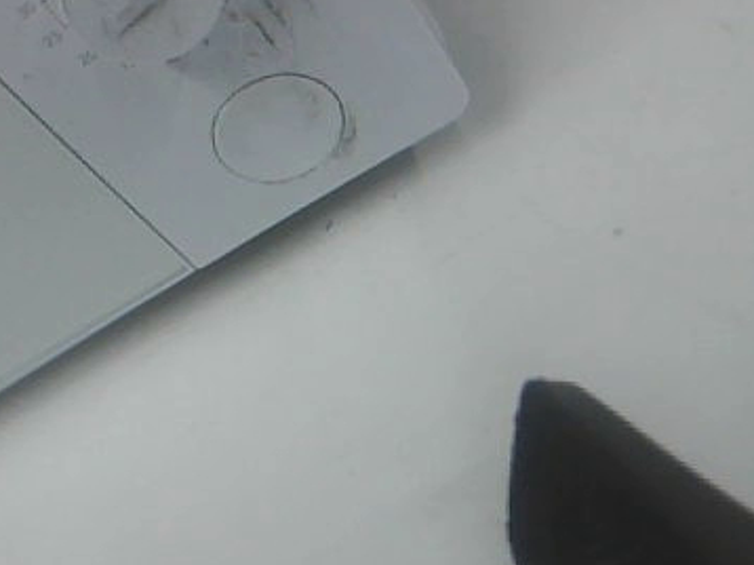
To fit around the small round button at (279,125), the fingers should spread 3.5 centimeters.
The distance between the camera and the small round button at (279,125) comes out to 27.8 centimeters.
